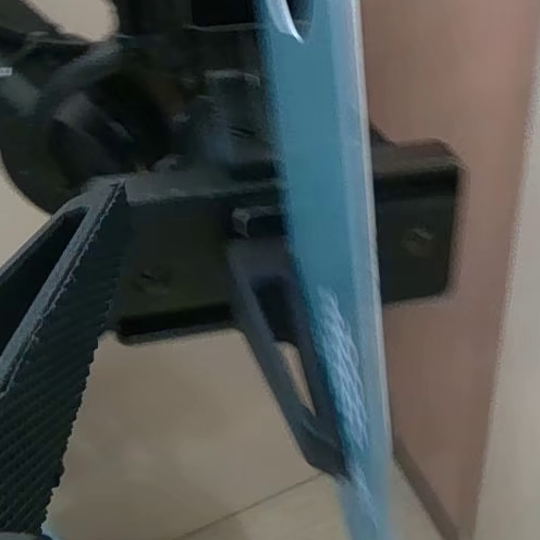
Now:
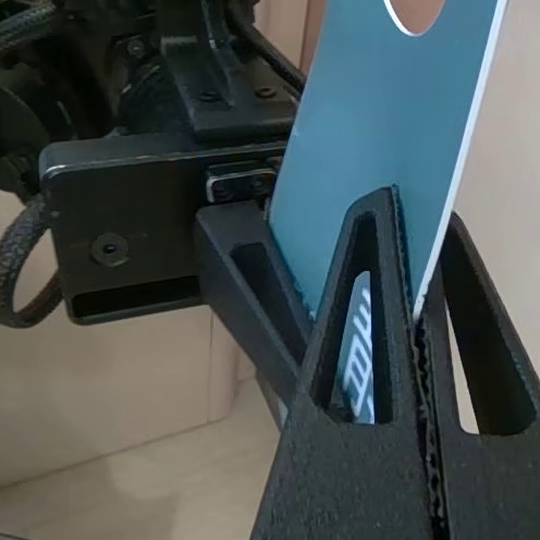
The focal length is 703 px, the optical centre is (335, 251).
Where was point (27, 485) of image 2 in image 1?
out of view
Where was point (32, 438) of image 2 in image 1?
[166, 503]
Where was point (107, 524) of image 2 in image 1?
out of view
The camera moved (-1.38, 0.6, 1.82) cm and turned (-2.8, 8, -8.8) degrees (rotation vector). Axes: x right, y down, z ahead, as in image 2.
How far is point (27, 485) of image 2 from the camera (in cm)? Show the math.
Same point in image 1: out of view, so can't triangulate
Depth: about 94.0 cm
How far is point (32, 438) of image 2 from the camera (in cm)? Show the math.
Same point in image 1: (166, 503)
Lens distortion: small
Without the rotation = (166, 503) rotated by (2.8, -8, 8.8) degrees = (26, 439)
Shift in x = 26 - 32 = -6 px, too small to triangulate
Depth: about 88.6 cm
